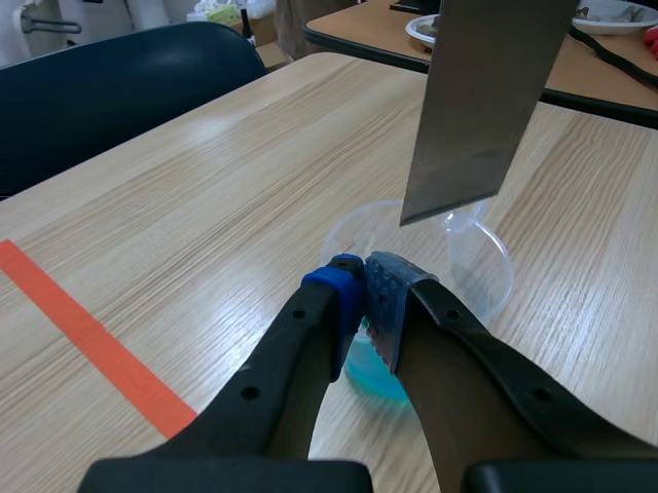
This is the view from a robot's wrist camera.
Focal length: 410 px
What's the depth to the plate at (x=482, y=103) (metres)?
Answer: 0.116
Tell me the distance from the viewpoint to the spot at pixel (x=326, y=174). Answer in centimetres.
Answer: 40.2
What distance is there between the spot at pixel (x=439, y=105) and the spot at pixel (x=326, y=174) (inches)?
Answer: 11.6
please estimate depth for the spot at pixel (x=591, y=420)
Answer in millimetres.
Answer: 56
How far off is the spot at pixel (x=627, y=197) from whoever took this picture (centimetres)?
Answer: 36.3
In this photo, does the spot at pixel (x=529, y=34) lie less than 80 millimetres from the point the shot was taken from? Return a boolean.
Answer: false
